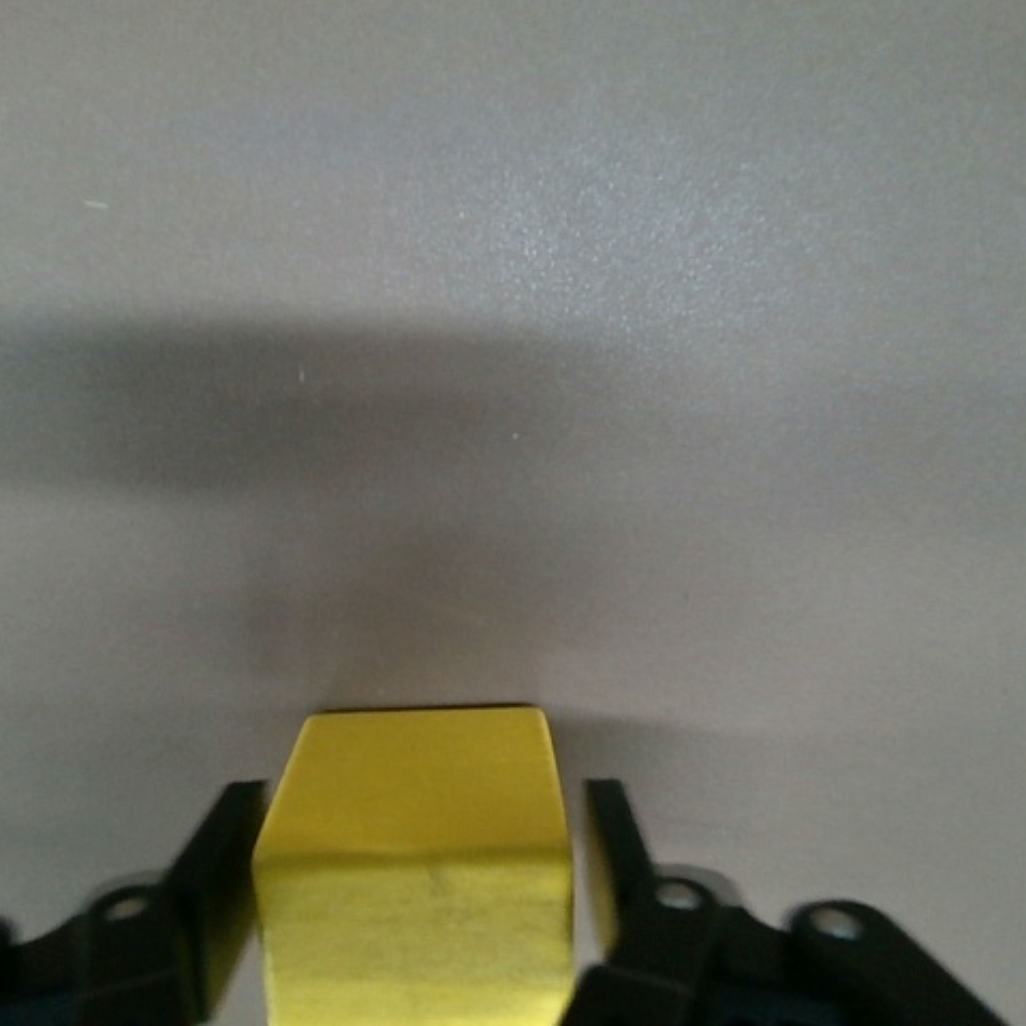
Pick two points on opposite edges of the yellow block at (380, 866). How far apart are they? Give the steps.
Physical span ≈ 4.9 cm
Opposite edges: (253, 866), (571, 866)
Apparent span = 571 − 253 = 318 px
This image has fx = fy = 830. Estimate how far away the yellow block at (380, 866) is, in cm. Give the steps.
Depth = focal length × physical span ÷ apparent span = 830 × 4.9 ÷ 318 = 12.8 cm
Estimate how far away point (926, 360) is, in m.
0.16
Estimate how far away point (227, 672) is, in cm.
16.6
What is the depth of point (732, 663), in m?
0.17
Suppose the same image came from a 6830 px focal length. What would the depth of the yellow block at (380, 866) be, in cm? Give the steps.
Depth = focal length × physical span ÷ apparent span = 6830 × 4.9 ÷ 318 = 105.2 cm
